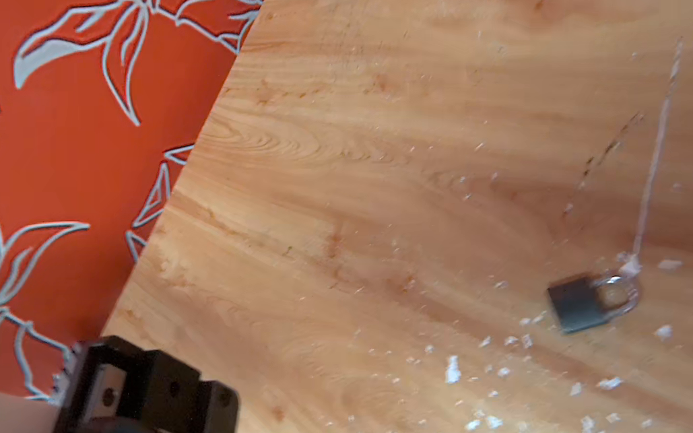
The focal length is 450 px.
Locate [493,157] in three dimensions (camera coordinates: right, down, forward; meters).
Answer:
(0.126, -0.048, 0.428)

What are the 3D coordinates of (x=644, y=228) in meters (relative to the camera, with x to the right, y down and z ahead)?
(0.205, 0.009, 0.352)

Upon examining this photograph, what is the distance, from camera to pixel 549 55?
441mm

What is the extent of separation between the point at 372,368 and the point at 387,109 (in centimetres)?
25.8

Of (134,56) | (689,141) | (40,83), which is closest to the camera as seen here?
(689,141)

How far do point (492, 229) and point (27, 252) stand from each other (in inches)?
23.28

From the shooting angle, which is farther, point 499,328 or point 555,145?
point 555,145

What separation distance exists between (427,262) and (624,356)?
0.152m

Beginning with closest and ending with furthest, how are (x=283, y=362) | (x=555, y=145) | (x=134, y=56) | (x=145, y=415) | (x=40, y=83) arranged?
1. (x=145, y=415)
2. (x=555, y=145)
3. (x=283, y=362)
4. (x=40, y=83)
5. (x=134, y=56)

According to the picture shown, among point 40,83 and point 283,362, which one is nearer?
point 283,362

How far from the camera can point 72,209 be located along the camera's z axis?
0.608 meters

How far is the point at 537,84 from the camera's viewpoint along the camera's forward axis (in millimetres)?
435

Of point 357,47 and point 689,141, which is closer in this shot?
point 689,141

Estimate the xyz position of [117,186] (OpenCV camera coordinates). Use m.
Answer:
(-0.354, -0.043, 0.654)

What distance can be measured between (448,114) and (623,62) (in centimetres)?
13.9

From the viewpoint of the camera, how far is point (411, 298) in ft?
1.361

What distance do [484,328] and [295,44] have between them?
445 mm

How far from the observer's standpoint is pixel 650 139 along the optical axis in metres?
0.373

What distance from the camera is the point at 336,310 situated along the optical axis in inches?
17.61

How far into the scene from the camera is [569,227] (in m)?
0.376

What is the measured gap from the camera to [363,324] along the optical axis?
427mm

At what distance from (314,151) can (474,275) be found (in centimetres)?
23.9

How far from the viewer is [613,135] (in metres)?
0.387
